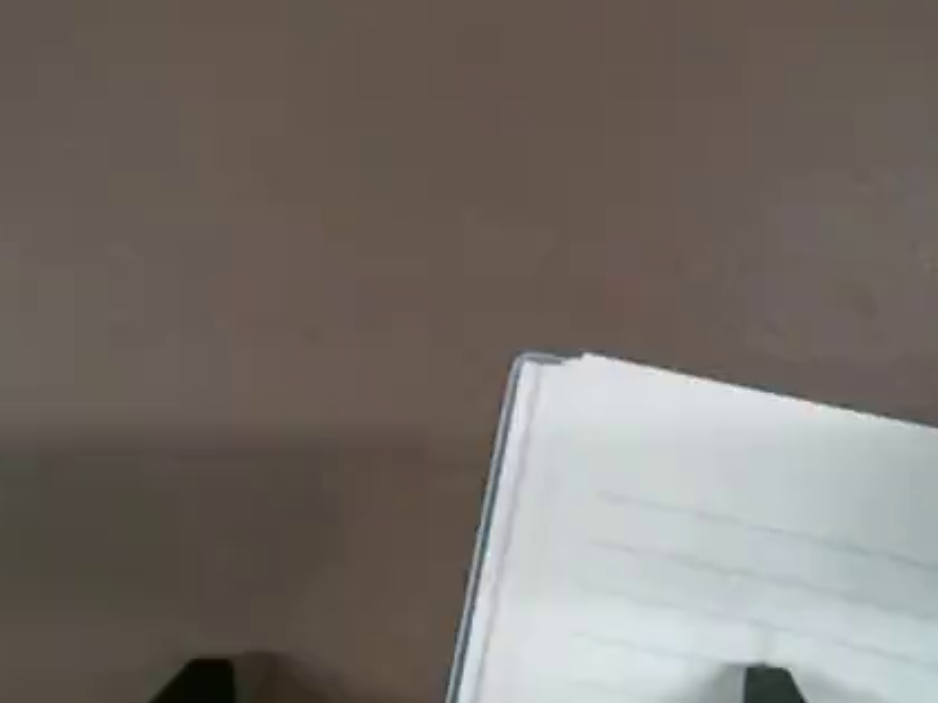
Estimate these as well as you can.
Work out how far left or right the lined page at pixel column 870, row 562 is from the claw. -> right: 6.3 cm
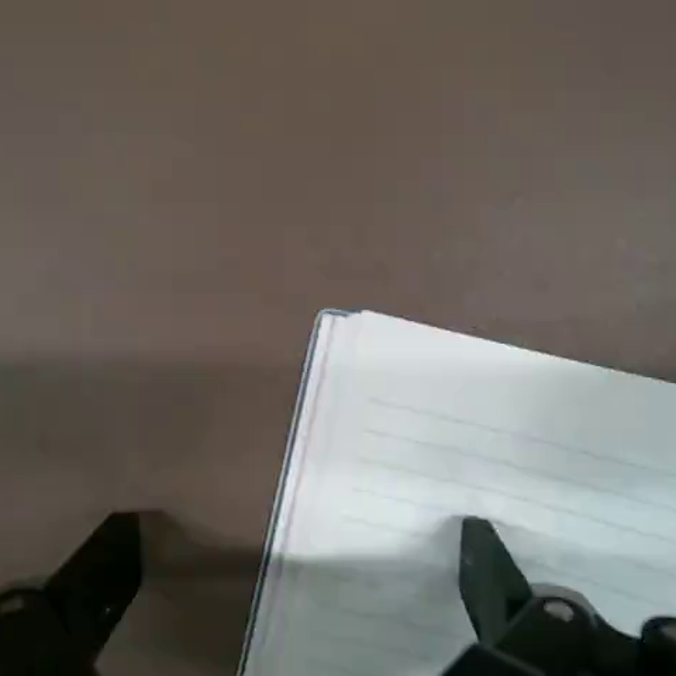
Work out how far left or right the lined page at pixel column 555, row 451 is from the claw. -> right: 6.6 cm
